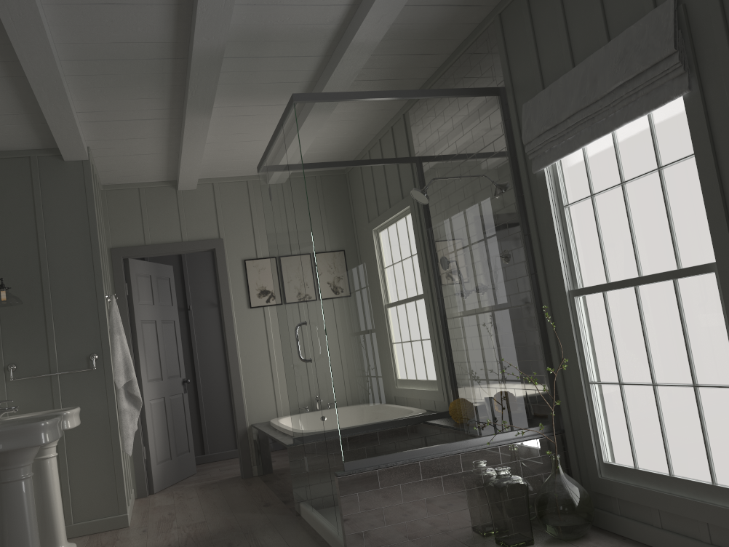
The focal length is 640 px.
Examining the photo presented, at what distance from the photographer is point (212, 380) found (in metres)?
6.99

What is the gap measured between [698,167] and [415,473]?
182cm

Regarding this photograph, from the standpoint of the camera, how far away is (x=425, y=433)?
325 centimetres

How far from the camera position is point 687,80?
245cm

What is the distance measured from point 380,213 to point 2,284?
2.66 meters

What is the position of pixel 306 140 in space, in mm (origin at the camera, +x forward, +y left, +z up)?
(3278, 295, 681)

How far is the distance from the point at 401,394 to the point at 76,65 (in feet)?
8.21

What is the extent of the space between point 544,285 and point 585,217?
0.45m

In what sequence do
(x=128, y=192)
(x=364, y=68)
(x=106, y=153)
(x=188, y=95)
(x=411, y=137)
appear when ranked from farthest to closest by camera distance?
1. (x=128, y=192)
2. (x=106, y=153)
3. (x=364, y=68)
4. (x=188, y=95)
5. (x=411, y=137)

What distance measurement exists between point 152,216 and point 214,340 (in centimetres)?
182

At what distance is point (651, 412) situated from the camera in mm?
2854

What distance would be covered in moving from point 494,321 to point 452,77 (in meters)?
1.68

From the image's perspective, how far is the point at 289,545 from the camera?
3.55m

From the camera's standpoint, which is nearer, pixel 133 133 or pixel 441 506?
pixel 441 506

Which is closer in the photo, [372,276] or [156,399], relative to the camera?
[372,276]

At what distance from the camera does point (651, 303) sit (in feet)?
9.16

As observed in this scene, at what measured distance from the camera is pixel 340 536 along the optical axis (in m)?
3.30

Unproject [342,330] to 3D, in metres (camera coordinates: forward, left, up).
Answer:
(3.19, 0.11, -0.28)

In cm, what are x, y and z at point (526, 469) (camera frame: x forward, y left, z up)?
(334, -83, -100)

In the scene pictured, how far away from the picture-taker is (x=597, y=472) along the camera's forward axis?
3193mm

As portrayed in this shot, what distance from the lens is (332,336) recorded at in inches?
125

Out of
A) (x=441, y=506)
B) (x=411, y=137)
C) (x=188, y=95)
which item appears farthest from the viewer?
(x=188, y=95)
